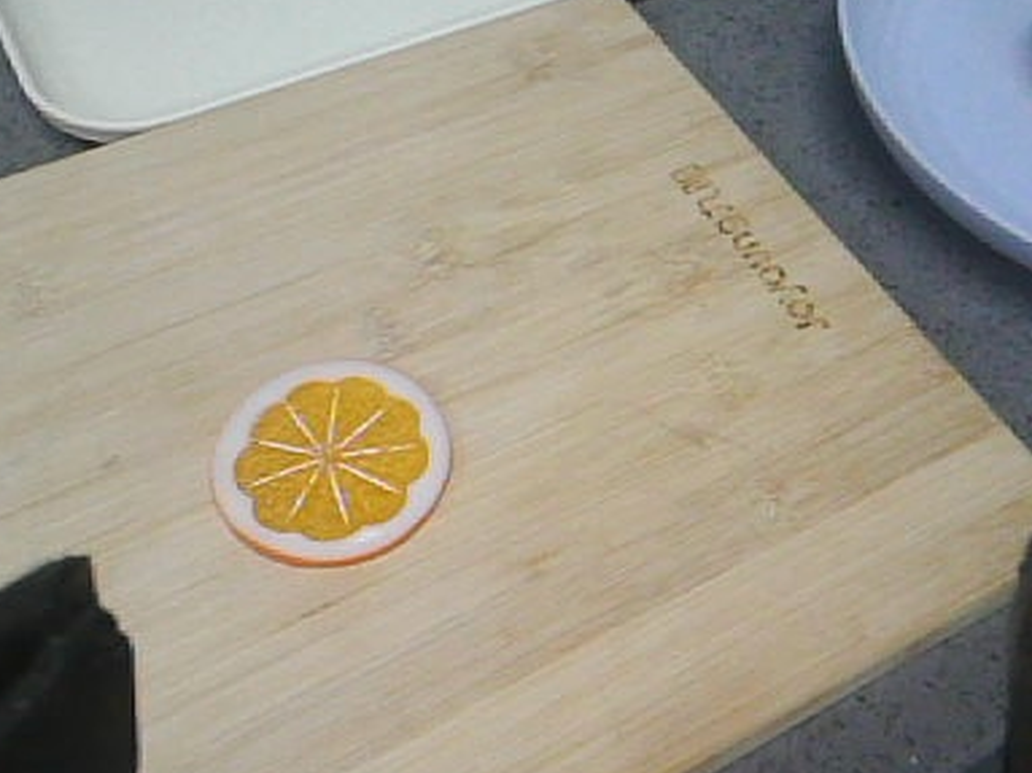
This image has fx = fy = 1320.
> Rotate the picture 90 degrees anticlockwise: which edge, top or bottom, is the wooden cutting board @ x=731, y=491 now closer to? Format: JSON
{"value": "top"}
> If the wooden cutting board @ x=731, y=491 were nudged toward the picture's centre line, which way would it travel, right or left? Format: JSON
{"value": "left"}
